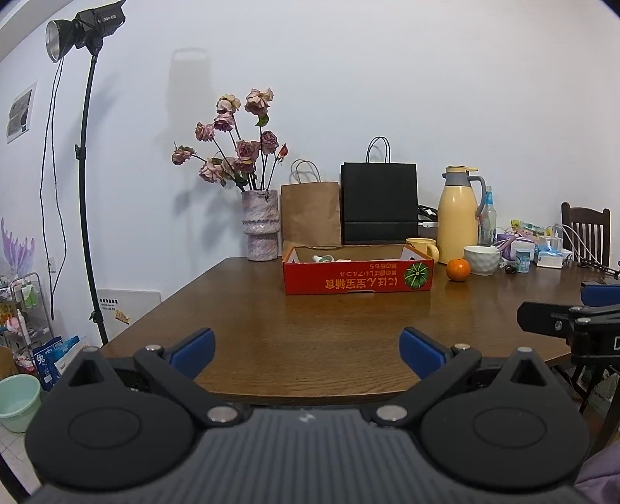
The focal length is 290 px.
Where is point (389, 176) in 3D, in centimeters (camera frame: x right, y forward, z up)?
(26.8, 91.4, 27.5)

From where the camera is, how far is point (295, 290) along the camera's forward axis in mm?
616

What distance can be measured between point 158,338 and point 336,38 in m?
1.186

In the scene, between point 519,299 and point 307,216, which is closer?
point 519,299

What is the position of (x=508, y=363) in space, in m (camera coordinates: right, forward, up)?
(0.065, 0.073, -0.034)

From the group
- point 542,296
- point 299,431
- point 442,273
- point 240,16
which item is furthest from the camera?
point 240,16

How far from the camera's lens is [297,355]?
0.375 m

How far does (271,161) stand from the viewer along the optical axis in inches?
40.51

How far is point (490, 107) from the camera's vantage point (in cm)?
92.9

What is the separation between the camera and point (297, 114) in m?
0.989

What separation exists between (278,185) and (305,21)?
0.734 metres

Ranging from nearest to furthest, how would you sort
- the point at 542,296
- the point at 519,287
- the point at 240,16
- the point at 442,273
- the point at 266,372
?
1. the point at 266,372
2. the point at 542,296
3. the point at 519,287
4. the point at 442,273
5. the point at 240,16

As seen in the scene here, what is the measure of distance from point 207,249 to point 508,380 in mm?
1145

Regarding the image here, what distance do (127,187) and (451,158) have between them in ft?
4.474

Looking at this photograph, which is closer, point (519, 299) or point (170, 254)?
point (519, 299)

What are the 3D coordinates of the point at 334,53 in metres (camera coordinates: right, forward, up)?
(0.103, 0.928, 0.810)

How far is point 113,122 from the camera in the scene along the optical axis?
3.312ft

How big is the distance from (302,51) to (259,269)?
863 mm

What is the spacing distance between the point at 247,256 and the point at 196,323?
0.561m

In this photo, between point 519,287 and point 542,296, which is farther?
point 519,287

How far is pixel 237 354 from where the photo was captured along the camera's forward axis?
0.380m

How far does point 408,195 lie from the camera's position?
36.11 inches

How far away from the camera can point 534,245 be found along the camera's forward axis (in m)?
0.736
